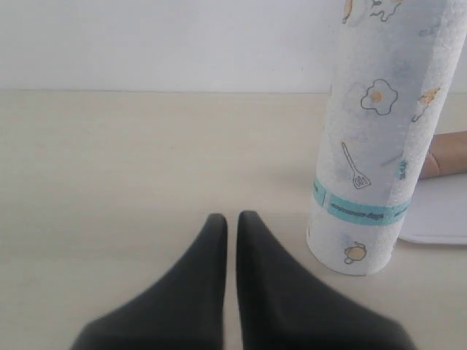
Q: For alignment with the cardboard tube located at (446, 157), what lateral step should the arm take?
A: 25.5 cm right
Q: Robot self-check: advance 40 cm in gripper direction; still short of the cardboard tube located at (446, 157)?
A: no
